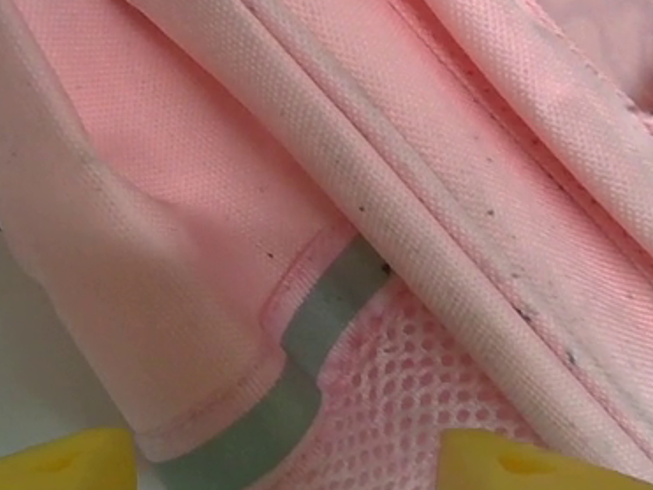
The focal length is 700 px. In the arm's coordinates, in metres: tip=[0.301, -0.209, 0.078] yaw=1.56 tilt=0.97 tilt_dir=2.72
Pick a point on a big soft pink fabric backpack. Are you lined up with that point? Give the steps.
Big soft pink fabric backpack: pixel (395, 113)
Where the gripper would land if it went straight down: (242, 464)
Error right in the image ≈ 0.007 m
Error up in the image ≈ 0.046 m
Image right, in the arm's axes = (cos(yaw), sin(yaw)) = (cos(1.56), sin(1.56)) = (0.011, 1.000)
Image up, in the arm's axes = (-sin(yaw), cos(yaw)) = (-1.000, 0.011)
Move = error right × image right + error up × image up = 0.007 × (0.011, 1.000) + 0.046 × (-1.000, 0.011) = (-0.046, 0.008) m
Target = tip + move = (0.301, -0.209) + (-0.046, 0.008) = (0.255, -0.201) m
Length of the move = √((-0.046)² + 0.008²) = 0.047 m
Lined up (within 0.02 m)? 0.047 ≥ 0.02, so no
